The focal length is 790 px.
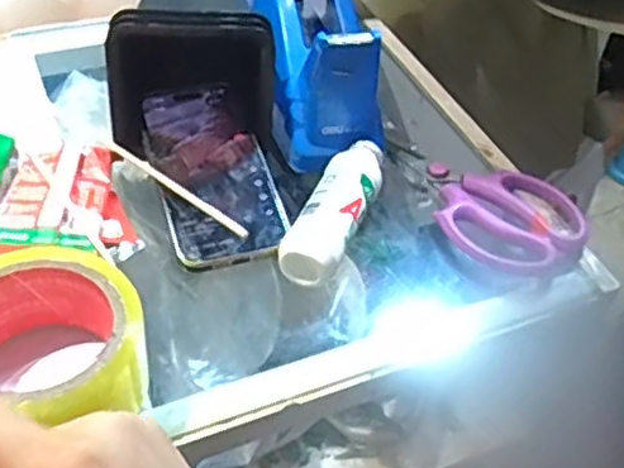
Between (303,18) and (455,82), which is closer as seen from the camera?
(303,18)

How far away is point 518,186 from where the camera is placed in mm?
553

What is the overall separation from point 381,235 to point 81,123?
0.241 m

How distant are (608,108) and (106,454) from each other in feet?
7.127

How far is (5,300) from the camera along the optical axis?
41.0 cm

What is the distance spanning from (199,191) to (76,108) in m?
0.164

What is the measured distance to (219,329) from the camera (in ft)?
1.658

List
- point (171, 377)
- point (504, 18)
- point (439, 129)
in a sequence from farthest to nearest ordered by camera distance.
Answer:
point (504, 18) > point (439, 129) > point (171, 377)

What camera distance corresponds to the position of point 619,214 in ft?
5.488

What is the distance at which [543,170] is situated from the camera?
0.870 m

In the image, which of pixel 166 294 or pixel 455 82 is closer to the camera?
pixel 166 294

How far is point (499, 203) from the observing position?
53.3 centimetres

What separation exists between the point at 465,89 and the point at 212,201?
16.07 inches

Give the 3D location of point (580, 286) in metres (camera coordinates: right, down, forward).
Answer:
(0.170, 0.033, 0.500)

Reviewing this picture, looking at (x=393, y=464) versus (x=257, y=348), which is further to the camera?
(x=393, y=464)

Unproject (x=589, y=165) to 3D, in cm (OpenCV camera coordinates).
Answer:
(34.0, -8.5, 96.0)

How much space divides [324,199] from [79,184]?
0.154 metres

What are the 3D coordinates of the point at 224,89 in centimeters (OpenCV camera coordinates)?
(-6.2, -10.3, 55.5)

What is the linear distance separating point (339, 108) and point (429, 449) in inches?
10.41

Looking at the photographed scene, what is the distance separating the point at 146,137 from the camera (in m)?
0.526

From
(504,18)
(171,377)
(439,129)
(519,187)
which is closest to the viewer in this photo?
(171,377)

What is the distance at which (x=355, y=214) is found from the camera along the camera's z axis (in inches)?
19.12

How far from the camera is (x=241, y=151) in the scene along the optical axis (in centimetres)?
53.0
